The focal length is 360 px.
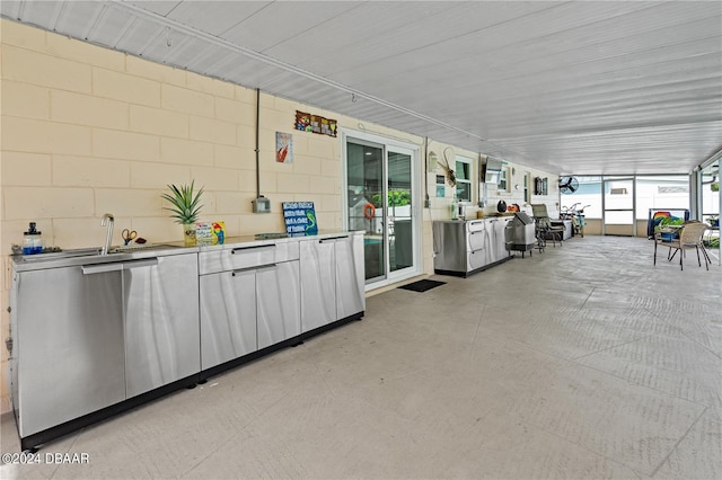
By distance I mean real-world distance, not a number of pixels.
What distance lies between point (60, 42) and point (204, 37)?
0.94 metres

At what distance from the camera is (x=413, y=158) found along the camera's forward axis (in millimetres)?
6230

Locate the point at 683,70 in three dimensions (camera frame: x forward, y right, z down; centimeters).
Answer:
(334, 297, -156)

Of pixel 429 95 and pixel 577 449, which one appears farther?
pixel 429 95

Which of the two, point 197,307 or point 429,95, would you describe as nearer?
point 197,307

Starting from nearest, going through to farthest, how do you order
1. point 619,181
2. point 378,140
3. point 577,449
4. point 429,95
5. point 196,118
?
point 577,449, point 196,118, point 429,95, point 378,140, point 619,181

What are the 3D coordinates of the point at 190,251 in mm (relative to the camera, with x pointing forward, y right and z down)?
(2498, -1177, 82)

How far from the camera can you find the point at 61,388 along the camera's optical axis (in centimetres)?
198

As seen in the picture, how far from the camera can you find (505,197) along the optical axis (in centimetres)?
960

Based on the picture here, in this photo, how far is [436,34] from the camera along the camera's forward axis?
261 cm

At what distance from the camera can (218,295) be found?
2.66 metres

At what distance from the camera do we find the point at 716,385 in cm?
243

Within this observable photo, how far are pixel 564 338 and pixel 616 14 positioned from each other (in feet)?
8.51

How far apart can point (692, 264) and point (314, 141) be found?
7.95 meters

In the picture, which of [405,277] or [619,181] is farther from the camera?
[619,181]

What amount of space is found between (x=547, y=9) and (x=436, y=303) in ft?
10.9

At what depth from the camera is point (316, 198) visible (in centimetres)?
433

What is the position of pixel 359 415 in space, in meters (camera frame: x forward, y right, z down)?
(2.18, -0.01, 1.05)

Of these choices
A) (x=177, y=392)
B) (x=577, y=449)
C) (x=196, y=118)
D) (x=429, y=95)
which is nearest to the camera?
(x=577, y=449)

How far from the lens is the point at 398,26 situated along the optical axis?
248cm

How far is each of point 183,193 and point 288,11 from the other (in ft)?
5.33

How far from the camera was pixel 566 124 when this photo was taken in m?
5.57

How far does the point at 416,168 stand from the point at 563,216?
33.3ft
